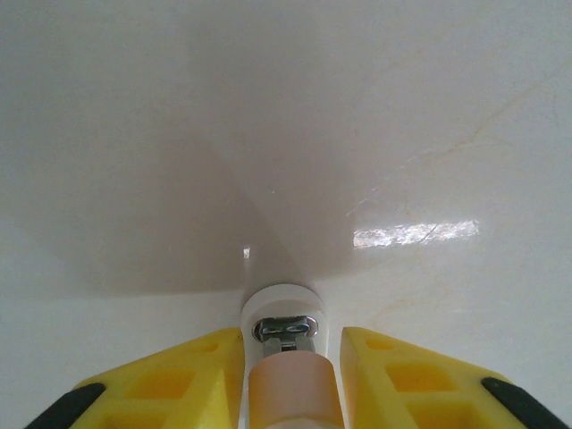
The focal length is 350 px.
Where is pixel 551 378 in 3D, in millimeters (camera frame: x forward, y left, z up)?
(140, -107, -66)

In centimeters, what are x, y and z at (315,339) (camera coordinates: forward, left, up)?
(10.6, -0.9, -3.8)

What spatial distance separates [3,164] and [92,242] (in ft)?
0.09

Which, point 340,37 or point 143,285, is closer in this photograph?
point 340,37

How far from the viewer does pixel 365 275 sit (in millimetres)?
110

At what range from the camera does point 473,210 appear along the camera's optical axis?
0.10 meters

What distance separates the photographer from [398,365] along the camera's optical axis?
7.0 centimetres

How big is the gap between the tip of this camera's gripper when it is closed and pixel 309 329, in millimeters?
10

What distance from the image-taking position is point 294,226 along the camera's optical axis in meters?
0.10

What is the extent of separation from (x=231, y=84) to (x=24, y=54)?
0.04 meters

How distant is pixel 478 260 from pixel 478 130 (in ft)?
0.14

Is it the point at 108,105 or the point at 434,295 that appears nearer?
the point at 108,105

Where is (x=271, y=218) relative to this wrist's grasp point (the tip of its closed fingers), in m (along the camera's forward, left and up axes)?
(0.005, 0.006, 0.034)

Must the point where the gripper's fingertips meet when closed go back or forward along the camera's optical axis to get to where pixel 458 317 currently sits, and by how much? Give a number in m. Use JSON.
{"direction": "forward", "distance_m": 0.028}

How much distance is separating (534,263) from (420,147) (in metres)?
0.06

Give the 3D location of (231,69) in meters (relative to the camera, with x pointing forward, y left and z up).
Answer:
(0.082, 0.013, 0.034)

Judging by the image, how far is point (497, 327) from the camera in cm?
12.5

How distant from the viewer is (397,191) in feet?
0.33

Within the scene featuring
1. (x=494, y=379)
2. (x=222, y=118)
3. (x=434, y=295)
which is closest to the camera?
(x=494, y=379)

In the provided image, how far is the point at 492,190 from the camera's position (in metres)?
0.10

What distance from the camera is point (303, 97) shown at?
8.6 centimetres

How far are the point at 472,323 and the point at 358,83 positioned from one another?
9.3 centimetres

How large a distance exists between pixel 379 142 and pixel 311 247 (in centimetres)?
3.5

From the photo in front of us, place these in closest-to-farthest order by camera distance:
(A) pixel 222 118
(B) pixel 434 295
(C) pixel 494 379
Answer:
(C) pixel 494 379 → (A) pixel 222 118 → (B) pixel 434 295

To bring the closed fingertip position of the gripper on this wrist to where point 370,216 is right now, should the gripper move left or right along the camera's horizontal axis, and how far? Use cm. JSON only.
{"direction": "right", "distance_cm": 2.3}

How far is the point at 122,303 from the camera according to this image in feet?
0.35

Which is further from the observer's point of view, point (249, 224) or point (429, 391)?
point (249, 224)
